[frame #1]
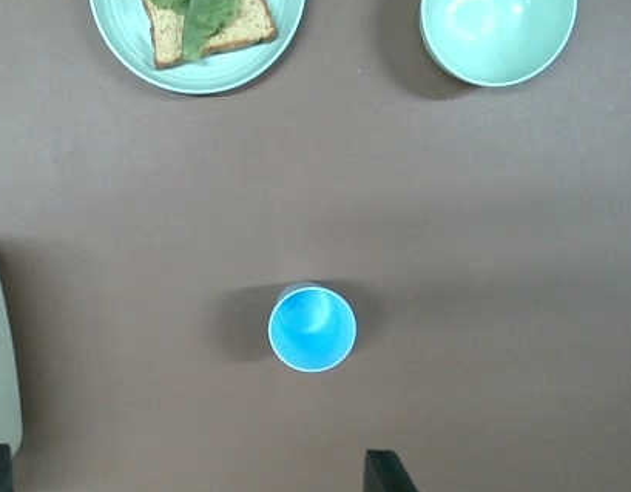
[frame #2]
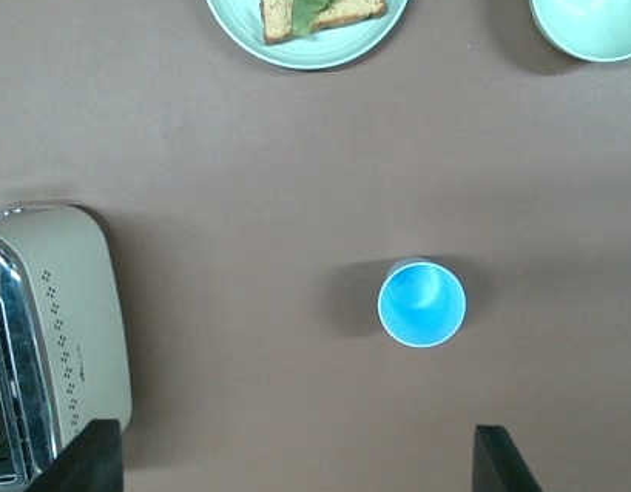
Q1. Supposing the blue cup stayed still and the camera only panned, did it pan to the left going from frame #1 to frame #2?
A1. yes

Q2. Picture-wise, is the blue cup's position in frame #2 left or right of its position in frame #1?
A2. right

